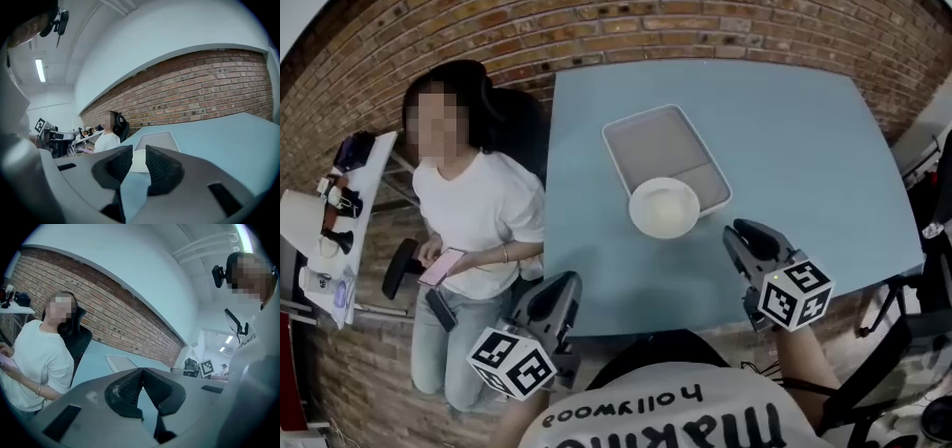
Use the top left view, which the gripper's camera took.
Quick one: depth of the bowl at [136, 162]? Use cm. 25.1
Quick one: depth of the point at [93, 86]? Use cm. 117.0
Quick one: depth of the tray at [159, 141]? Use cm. 38.9
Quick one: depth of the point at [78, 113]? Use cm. 224.7
